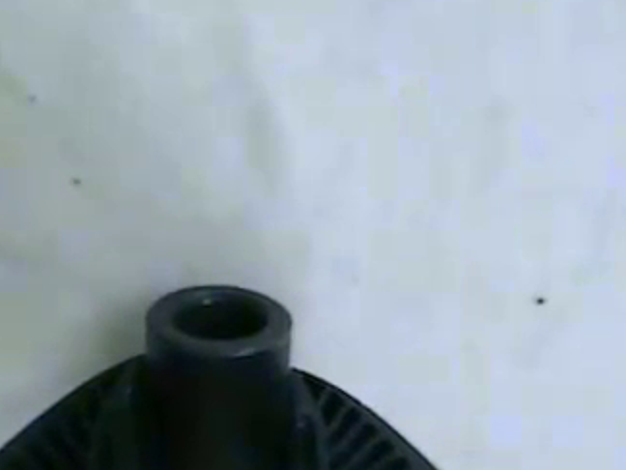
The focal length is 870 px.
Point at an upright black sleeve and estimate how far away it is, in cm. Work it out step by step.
Location: (219, 418)
Opposite edges: (138, 431), (294, 431)
Apparent size = 294 − 138 = 156 px
Real size ≈ 2.2 cm
Depth = focal length × real size ÷ apparent size = 870 × 2.2 ÷ 156 = 12.3 cm
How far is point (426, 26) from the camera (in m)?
0.12
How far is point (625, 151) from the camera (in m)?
0.12
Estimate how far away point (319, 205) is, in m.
0.12
